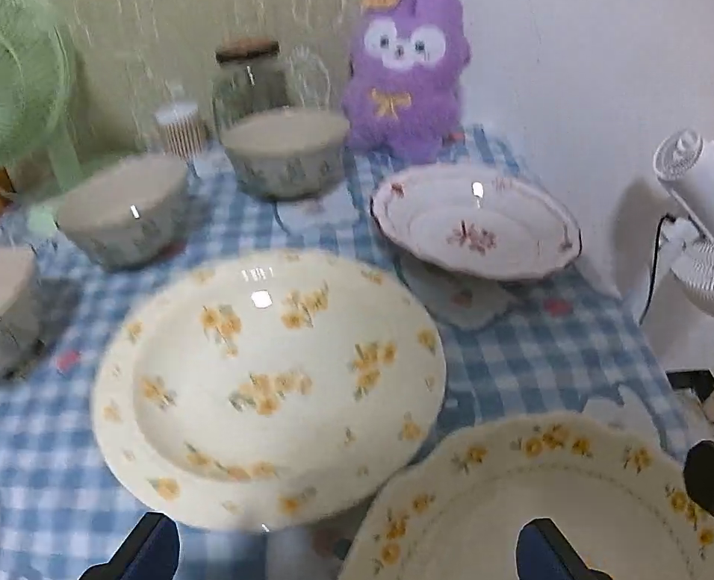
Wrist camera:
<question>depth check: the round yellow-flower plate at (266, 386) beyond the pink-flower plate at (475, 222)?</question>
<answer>no</answer>
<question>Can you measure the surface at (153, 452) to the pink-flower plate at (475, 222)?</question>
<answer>approximately 324 mm</answer>
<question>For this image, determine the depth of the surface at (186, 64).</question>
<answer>approximately 521 mm</answer>
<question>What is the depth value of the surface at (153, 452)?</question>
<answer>approximately 206 mm</answer>
